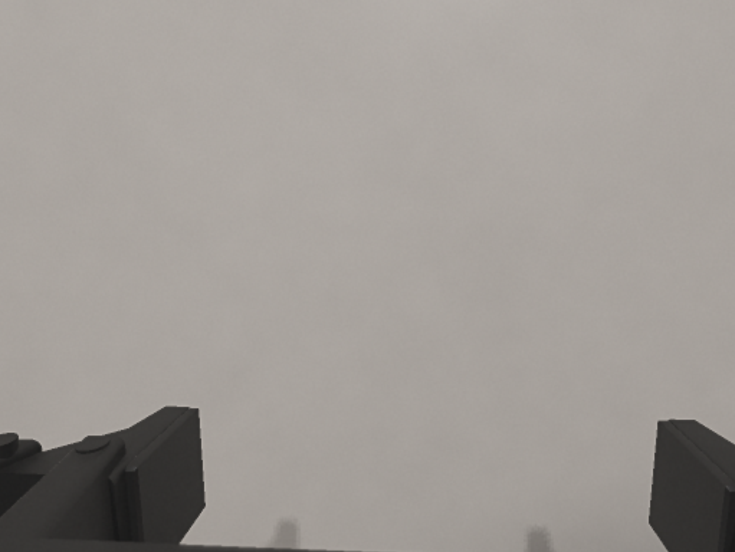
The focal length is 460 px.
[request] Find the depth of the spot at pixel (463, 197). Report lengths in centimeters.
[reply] Maybe 17.4 cm.
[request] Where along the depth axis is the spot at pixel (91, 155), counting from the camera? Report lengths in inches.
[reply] I'd say 7.5 in.
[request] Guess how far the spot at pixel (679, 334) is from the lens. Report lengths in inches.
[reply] Looks like 6.7 in.
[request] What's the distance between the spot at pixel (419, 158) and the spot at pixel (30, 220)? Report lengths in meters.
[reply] Close to 0.160 m.
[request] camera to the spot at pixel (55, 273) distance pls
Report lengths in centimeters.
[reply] Around 20.3 cm.
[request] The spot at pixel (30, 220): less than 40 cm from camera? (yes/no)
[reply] Yes.
